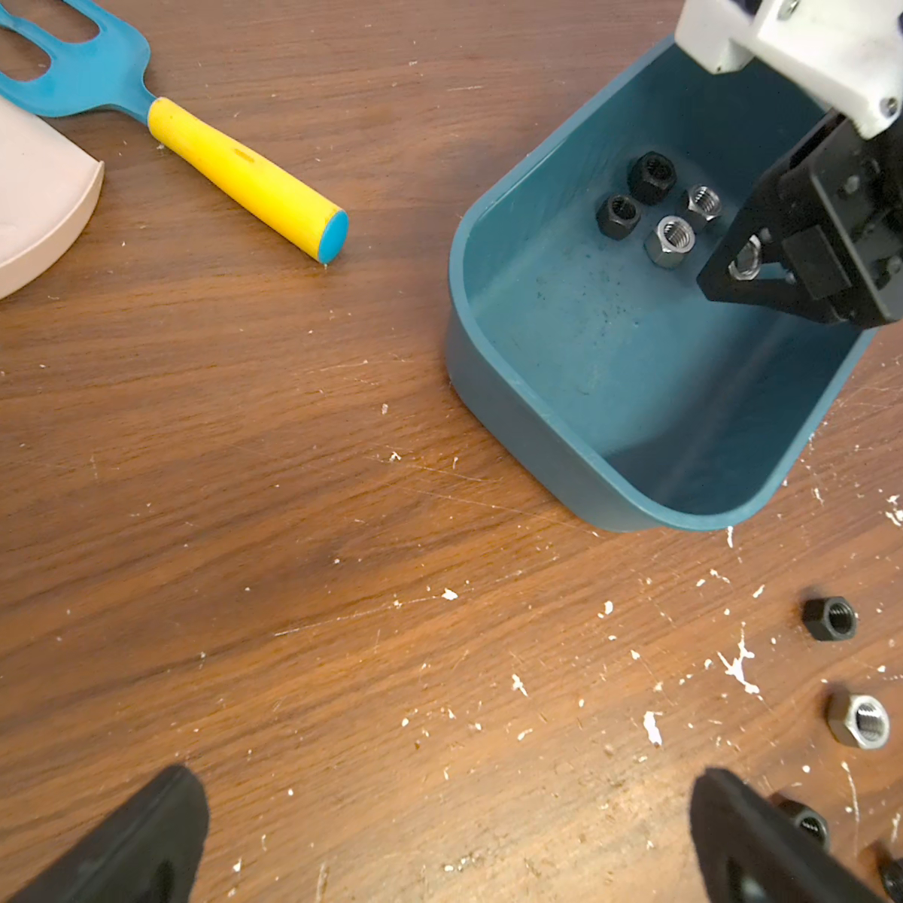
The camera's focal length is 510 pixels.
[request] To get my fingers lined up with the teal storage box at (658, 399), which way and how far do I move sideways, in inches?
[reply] 4.8 inches to the right
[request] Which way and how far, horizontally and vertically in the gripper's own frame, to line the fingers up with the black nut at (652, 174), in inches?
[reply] 5.2 inches to the right, 4.3 inches up
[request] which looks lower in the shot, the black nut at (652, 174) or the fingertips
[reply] the fingertips
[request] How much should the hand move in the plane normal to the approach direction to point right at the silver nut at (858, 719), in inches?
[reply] 8.5 inches to the right, 5.1 inches down
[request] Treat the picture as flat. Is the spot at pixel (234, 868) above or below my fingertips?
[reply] below
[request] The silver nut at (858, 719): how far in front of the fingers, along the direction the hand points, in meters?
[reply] around 0.122 meters
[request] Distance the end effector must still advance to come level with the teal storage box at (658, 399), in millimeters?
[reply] around 213 millimeters
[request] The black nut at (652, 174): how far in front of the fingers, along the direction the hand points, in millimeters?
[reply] around 303 millimeters
